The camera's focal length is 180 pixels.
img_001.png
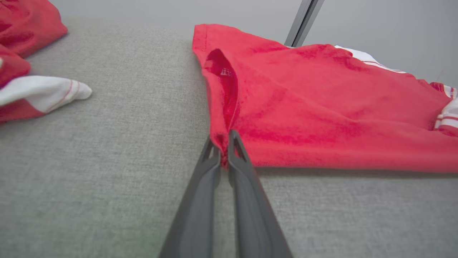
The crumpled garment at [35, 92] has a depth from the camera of 0.113 meters.
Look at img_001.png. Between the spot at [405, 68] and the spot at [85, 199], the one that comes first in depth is the spot at [85, 199].
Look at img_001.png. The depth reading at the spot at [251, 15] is 0.546 meters.
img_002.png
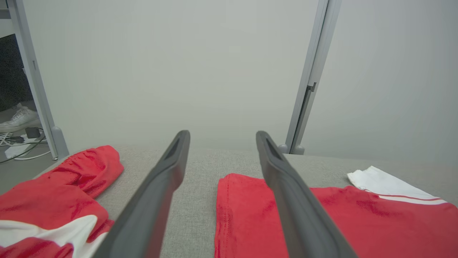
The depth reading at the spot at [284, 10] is 0.545 meters.
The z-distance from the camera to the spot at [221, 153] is 0.422 meters.
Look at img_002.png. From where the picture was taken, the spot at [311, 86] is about 0.645 meters away.
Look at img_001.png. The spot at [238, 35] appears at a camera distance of 0.258 meters.
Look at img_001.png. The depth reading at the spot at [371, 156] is 0.136 meters.
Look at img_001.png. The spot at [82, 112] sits 0.136 meters from the camera.
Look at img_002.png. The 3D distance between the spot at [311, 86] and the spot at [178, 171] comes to 0.674 meters.
